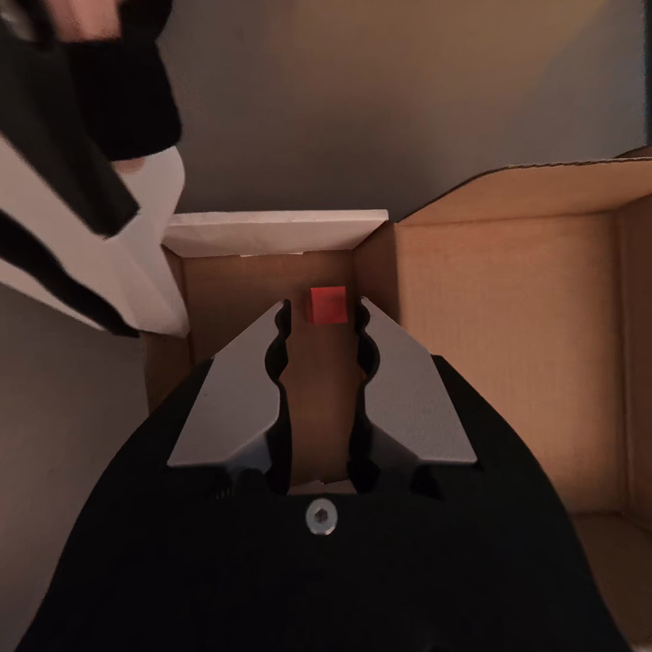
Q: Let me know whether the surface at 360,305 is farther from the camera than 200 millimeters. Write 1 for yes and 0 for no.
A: 0
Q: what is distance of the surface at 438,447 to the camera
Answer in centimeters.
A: 6.6 centimeters
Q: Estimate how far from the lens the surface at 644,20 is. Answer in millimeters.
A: 229 millimeters
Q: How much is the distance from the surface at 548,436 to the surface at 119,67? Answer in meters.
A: 0.198 meters
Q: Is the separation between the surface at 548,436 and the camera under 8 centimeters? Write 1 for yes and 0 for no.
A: 0
